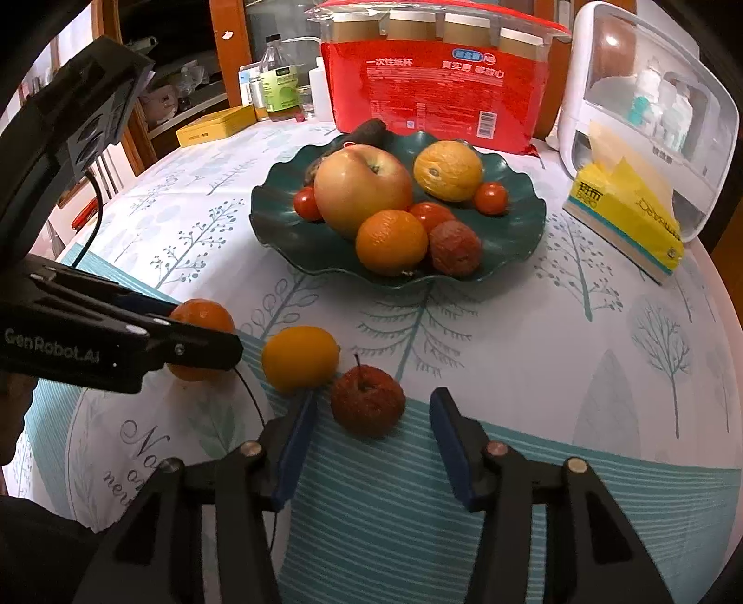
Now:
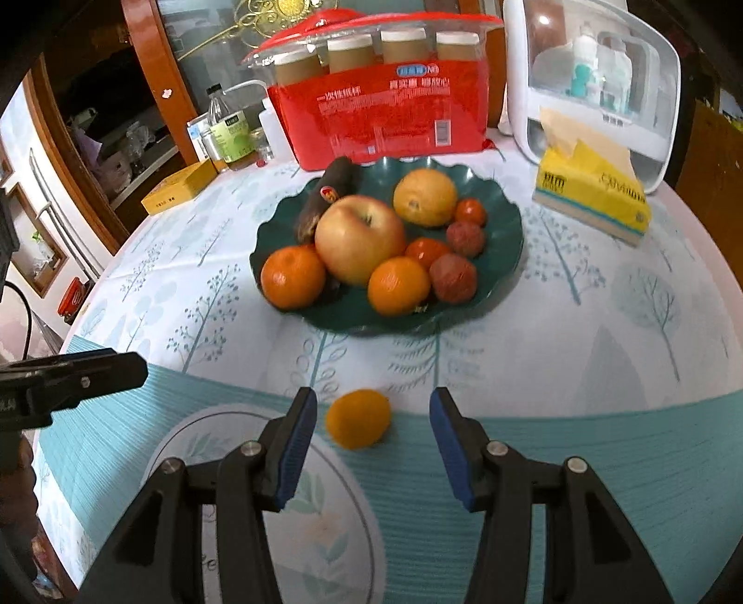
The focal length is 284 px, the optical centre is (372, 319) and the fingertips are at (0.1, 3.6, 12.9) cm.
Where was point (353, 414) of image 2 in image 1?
[291, 352]
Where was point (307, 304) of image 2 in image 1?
[290, 241]
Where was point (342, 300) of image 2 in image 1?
[327, 244]
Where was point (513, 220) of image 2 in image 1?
[536, 212]
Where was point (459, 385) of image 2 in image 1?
[432, 367]
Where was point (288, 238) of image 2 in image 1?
[297, 179]
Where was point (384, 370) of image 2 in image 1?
[351, 328]
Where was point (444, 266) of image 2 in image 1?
[447, 229]
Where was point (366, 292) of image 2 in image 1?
[354, 239]
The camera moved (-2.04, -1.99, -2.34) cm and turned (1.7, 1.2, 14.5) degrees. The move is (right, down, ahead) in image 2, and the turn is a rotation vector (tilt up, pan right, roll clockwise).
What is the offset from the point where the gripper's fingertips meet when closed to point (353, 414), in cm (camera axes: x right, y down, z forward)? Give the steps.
Same point in image 1: (291, 352)
Lens distortion: small
With the camera's turn undone = (291, 352) rotated by (-1.7, -1.2, -14.5) degrees = (296, 381)
Disparity in x = 296 - 353 = -57 px
Pixels from centre = 296 - 372 = -76 px
Depth = (focal length · move right - pixels from centre · move ahead) / disparity = (284 · (-2.04) - (-76) · (-2.34)) / (-57) = (-579.36 - 177.84) / (-57) = -757.2 / (-57) = 13.3 cm
Right of the camera ≈ -0.9 cm
Down from the camera ≈ 4.6 cm
From the fingertips = (right, down, depth) - fingertips = (-0.9, 4.6, 13.3) - (0.1, 3.6, 12.9) = (-1.0, 1.0, 0.4) cm
Between the fingers? maybe
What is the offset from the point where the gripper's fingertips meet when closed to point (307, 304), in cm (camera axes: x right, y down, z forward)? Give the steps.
Same point in image 1: (290, 241)
Lens distortion: too large to triangulate
Estimated depth ≈ 19.2 cm
Right of the camera = (x - centre x) · depth / focal length = (307 - 372) · 19.2 / 284 = -4.4 cm
Down from the camera = (y - centre y) · depth / focal length = (304 - 319) · 19.2 / 284 = -1.0 cm
From the fingertips = (right, down, depth) - fingertips = (-4.4, -1.0, 19.2) - (0.1, 3.6, 12.9) = (-4.5, -4.6, 6.3) cm
Between the fingers? no
